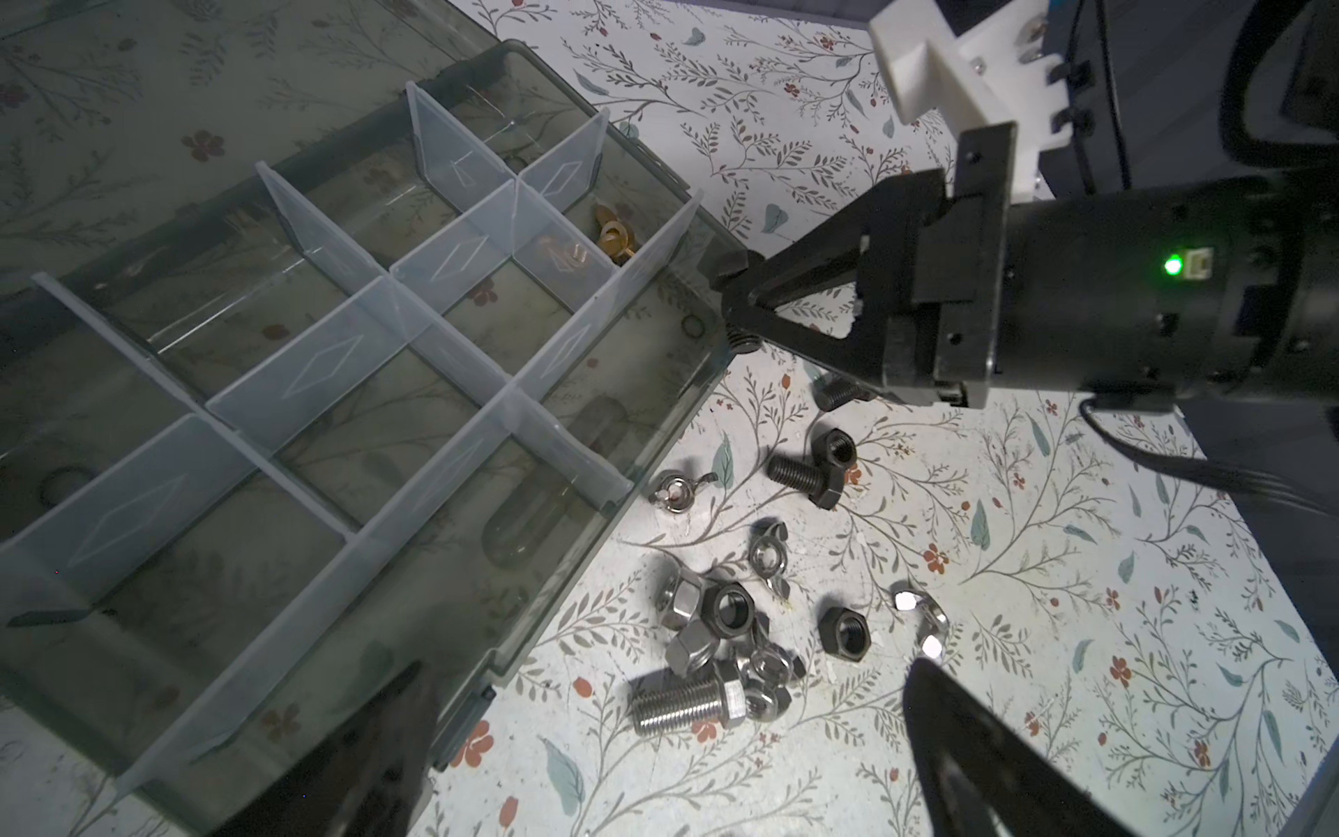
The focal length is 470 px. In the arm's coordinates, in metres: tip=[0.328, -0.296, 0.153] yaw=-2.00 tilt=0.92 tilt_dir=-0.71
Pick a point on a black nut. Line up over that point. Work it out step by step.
Black nut: pixel (844, 629)
Going straight down, the gripper lands at: (569, 654)
Offset right in the image ≈ 0.150 m
Offset up in the image ≈ 0.008 m
Image right, in the arm's axes = (cos(yaw), sin(yaw)) = (cos(-2.00), sin(-2.00)) = (-0.416, -0.909)
Image up, in the arm's axes = (-sin(yaw), cos(yaw)) = (0.909, -0.416)
Move = offset right × image right + offset up × image up = 0.150 × (-0.416, -0.909) + 0.008 × (0.909, -0.416) = (-0.055, -0.140) m
Goal = tip + move = (0.328, -0.296) + (-0.055, -0.140) = (0.273, -0.436) m
Distance to move = √((-0.055)² + (-0.140)²) = 0.150 m
Lined up before moving (within 0.02 m)? 0.150 ≥ 0.02, so no
